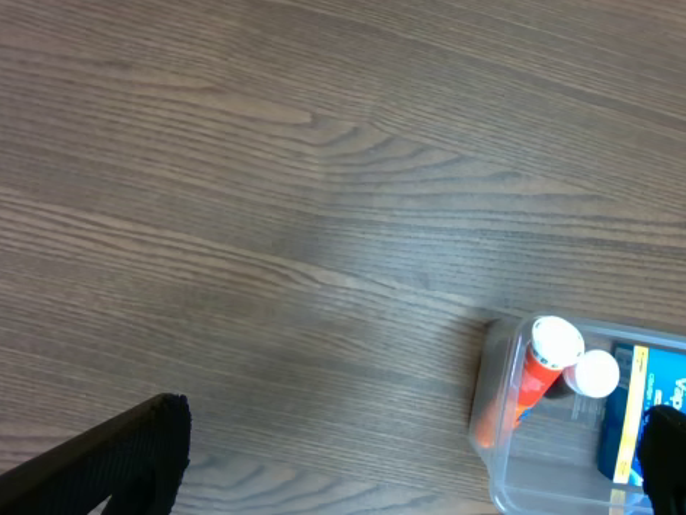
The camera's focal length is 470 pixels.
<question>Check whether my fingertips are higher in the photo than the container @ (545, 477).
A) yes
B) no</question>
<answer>A</answer>
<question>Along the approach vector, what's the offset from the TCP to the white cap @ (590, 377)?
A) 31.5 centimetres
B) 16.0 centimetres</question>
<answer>B</answer>
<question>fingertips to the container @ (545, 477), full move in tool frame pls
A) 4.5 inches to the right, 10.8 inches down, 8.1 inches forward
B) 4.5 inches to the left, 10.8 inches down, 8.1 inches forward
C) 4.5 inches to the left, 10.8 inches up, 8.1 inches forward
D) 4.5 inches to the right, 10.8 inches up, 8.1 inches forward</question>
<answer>A</answer>
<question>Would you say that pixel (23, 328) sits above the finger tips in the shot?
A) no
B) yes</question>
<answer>B</answer>
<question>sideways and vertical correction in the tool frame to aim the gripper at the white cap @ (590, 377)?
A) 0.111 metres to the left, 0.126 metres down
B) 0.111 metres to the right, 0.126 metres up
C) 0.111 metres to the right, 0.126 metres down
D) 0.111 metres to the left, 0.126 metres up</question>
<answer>C</answer>
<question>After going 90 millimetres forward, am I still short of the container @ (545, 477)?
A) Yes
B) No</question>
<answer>A</answer>
